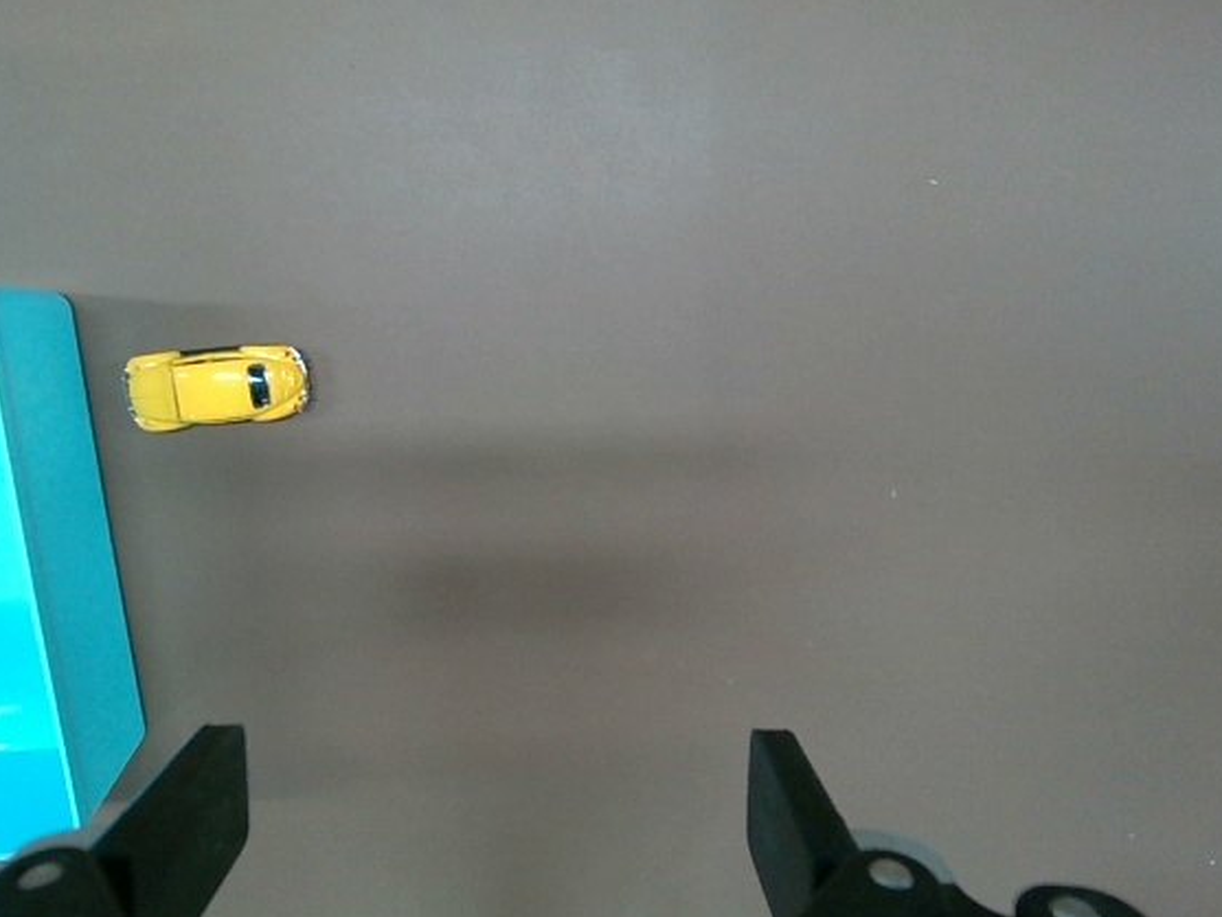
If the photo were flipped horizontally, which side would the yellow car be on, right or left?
Right
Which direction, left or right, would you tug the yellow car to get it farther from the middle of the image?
Left
